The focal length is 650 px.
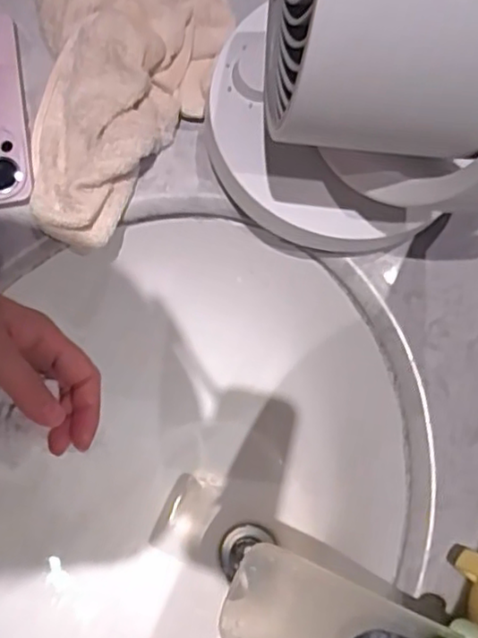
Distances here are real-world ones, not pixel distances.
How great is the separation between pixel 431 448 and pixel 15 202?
13.89 inches

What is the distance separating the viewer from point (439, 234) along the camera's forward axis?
1.709ft

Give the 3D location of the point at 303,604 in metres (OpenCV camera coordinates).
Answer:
(0.036, 0.168, 0.396)

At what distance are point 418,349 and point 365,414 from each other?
11.4 cm

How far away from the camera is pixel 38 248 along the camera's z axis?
0.483 m

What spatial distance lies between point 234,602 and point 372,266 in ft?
0.856

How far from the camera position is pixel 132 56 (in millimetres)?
458

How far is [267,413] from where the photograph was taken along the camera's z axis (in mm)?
615

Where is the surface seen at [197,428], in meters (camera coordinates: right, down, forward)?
(-0.041, 0.102, 0.609)

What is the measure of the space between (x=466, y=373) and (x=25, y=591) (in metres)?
0.402

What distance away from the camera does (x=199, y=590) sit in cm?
59.0

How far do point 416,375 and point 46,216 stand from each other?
29.4 cm

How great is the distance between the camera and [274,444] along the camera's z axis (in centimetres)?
61.1

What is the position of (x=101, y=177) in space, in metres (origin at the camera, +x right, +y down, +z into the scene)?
(-0.101, -0.103, 0.458)

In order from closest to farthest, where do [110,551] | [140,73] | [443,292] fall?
[140,73] → [443,292] → [110,551]

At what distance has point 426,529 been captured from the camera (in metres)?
0.480

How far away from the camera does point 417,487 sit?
0.489 metres

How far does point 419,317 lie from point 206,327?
0.611ft

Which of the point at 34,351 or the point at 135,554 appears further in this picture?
the point at 135,554

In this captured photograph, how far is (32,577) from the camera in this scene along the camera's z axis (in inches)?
21.75

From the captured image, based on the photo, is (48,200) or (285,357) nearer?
(48,200)

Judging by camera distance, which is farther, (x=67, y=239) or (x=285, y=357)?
(x=285, y=357)

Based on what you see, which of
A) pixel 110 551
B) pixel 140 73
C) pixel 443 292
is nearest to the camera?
pixel 140 73
